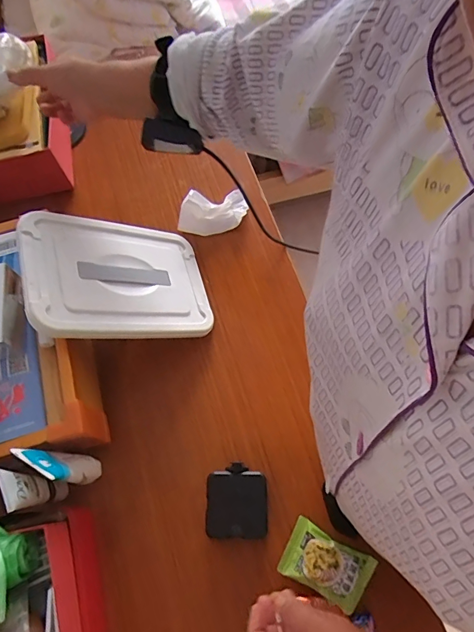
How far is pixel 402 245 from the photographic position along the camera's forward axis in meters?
0.240

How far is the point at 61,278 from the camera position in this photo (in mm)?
493

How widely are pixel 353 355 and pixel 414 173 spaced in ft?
0.392

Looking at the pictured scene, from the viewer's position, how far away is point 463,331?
7.40 inches

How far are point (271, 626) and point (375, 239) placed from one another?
1.189ft

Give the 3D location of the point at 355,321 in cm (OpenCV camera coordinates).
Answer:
(7.9, 0.4, 27.9)

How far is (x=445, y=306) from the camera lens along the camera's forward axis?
189 millimetres

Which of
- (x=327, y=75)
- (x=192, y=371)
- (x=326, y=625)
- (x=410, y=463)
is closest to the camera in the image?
(x=410, y=463)

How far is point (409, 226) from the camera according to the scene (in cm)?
23.4

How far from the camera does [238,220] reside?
0.674 m

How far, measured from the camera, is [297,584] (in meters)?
0.477

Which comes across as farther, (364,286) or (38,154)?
(38,154)

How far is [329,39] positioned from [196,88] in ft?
0.588

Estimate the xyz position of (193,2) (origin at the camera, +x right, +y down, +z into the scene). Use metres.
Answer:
(-0.132, -0.949, 1.268)

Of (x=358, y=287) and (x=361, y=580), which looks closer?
(x=358, y=287)

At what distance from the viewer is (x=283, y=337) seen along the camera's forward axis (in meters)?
0.603

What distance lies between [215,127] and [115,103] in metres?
0.143

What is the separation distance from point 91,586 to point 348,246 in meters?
0.485

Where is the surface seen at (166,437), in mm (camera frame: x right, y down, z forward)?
(-95, 165, 566)

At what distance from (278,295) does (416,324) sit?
0.406 meters

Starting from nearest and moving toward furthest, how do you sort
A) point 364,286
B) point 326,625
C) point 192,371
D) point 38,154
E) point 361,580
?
point 364,286 < point 326,625 < point 361,580 < point 192,371 < point 38,154

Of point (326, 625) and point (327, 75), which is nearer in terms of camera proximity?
point (327, 75)

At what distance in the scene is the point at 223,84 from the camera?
426mm
